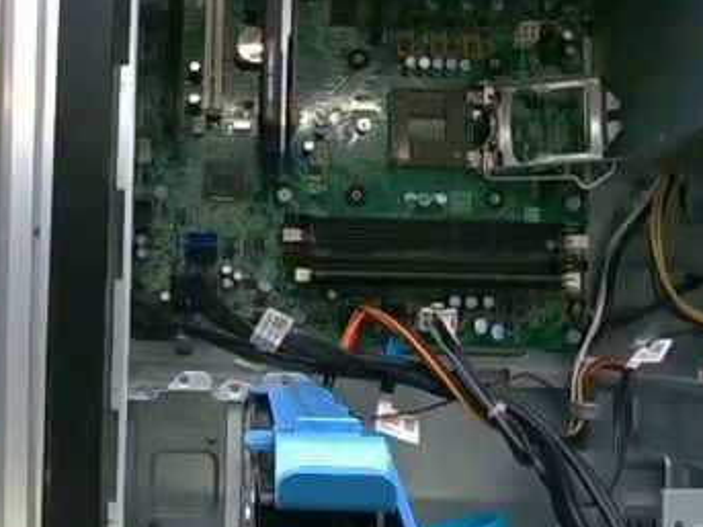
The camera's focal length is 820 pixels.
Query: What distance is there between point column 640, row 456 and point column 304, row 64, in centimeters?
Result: 26.1 centimeters.
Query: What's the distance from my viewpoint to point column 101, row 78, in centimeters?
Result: 27.4 centimeters.
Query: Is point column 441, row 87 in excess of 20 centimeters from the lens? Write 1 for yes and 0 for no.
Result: 1
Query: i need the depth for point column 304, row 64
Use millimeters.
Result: 447 millimeters.
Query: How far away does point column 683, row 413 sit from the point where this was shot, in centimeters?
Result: 35.2 centimeters.
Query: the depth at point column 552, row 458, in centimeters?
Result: 36.8 centimeters.
